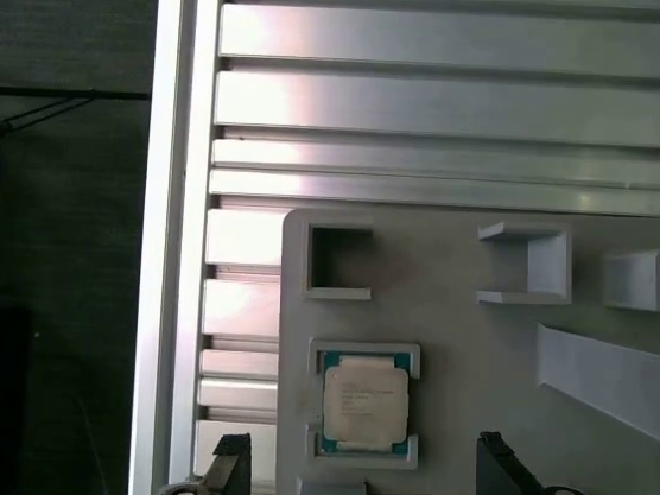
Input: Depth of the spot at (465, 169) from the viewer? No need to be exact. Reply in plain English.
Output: Seen from the camera, the spot at (465, 169) lies at a depth of 27 cm.
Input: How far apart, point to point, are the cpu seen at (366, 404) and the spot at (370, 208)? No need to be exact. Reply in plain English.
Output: Going straight from the cpu seen at (366, 404) to the spot at (370, 208) covers 11 cm.
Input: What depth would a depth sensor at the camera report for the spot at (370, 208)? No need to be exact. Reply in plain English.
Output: The z-distance from the camera to the spot at (370, 208) is 27 cm.
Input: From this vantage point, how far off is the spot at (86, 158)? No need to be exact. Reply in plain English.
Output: The range from the camera to the spot at (86, 158) is 115 cm.
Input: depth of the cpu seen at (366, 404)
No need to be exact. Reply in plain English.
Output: The camera sees the cpu seen at (366, 404) at a depth of 24 cm.
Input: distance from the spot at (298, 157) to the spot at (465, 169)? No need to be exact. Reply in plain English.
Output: A string stretched from the spot at (298, 157) to the spot at (465, 169) would measure 10 cm.
